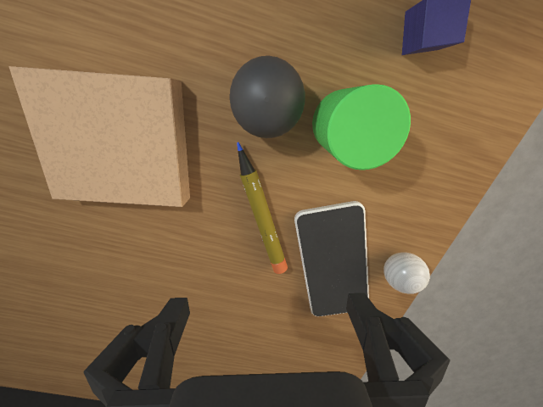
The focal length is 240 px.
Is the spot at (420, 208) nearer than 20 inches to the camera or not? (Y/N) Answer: Y
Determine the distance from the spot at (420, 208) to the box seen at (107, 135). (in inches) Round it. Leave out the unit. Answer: 12
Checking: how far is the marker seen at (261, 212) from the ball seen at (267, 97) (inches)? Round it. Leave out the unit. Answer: 4
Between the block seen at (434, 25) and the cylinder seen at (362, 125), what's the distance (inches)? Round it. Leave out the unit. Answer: 3
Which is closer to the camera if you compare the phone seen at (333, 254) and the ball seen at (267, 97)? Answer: ball
